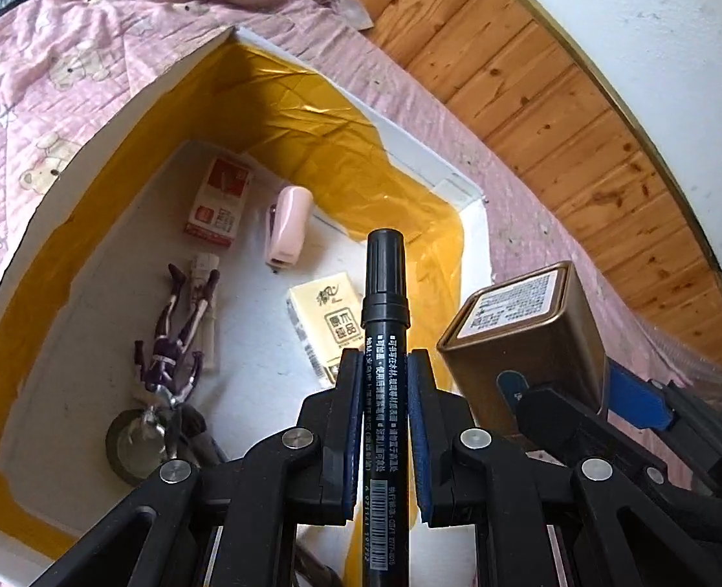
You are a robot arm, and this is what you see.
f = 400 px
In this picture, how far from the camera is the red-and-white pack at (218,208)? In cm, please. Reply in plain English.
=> From the lens, the red-and-white pack at (218,208) is about 27.7cm away.
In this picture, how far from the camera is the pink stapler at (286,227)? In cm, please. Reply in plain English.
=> From the lens, the pink stapler at (286,227) is about 28.3cm away.
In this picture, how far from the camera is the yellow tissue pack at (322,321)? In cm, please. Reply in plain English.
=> From the lens, the yellow tissue pack at (322,321) is about 27.9cm away.
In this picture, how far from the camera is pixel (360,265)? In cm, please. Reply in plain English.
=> From the lens, pixel (360,265) is about 35.3cm away.
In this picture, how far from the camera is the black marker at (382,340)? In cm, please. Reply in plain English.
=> From the lens, the black marker at (382,340) is about 12.0cm away.
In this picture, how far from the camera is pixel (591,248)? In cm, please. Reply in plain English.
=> From the lens, pixel (591,248) is about 71.2cm away.
